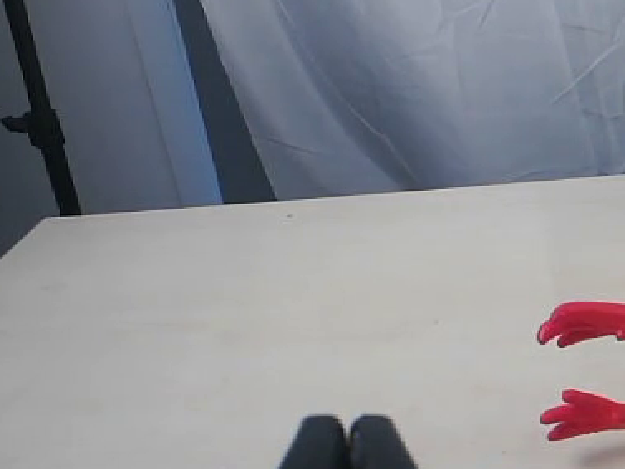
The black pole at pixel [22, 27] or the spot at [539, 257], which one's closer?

The spot at [539, 257], I think.

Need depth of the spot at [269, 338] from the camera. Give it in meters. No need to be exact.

Roughly 0.53 m from the viewpoint.

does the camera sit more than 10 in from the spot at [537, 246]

yes

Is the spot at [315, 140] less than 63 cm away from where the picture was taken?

no

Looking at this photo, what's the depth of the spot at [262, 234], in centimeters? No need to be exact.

Somewhere near 67 cm.

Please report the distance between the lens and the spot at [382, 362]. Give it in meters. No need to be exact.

Depth: 0.48 m.

